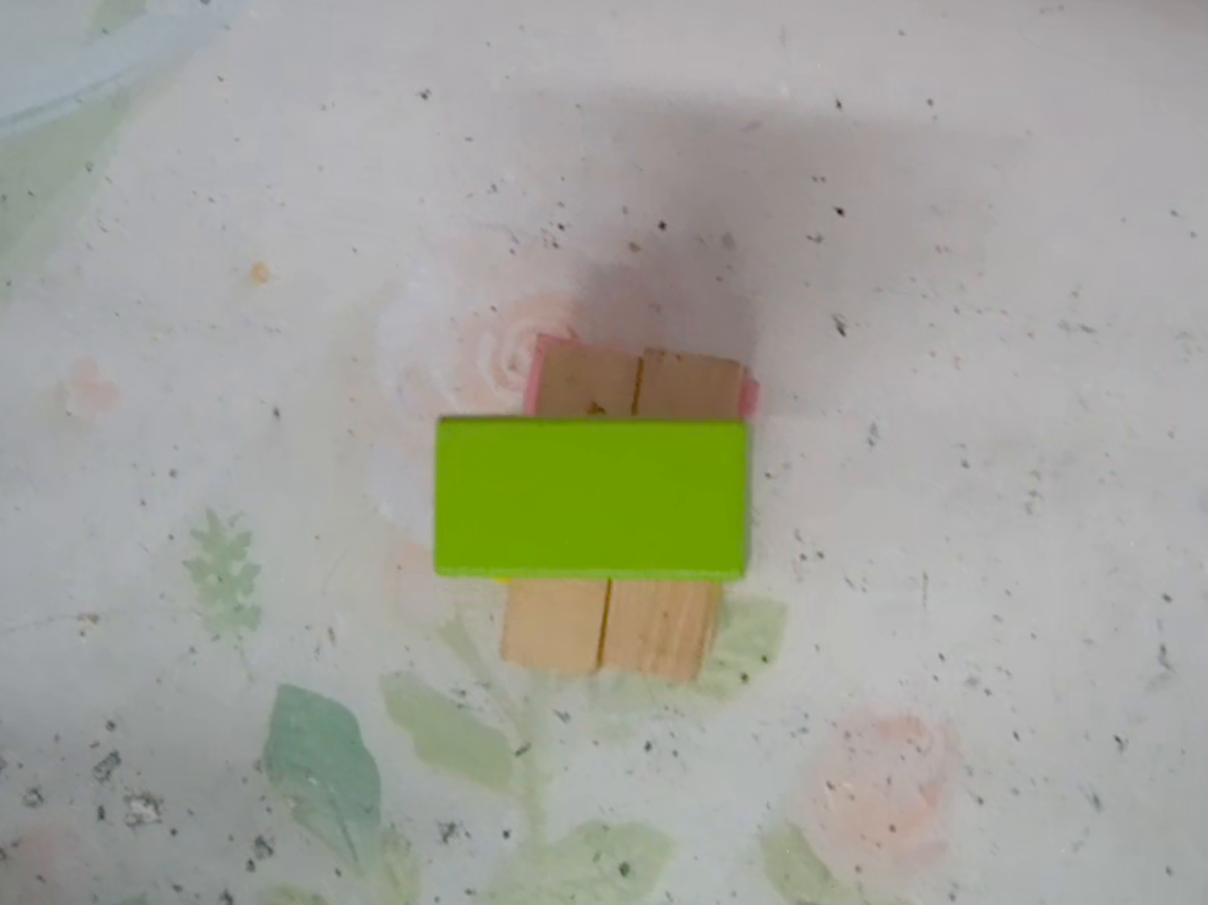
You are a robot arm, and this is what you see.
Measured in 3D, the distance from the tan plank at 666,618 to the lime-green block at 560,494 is 7 centimeters.
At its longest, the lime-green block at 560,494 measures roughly 6 centimeters.
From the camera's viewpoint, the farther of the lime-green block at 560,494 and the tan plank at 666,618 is the tan plank.
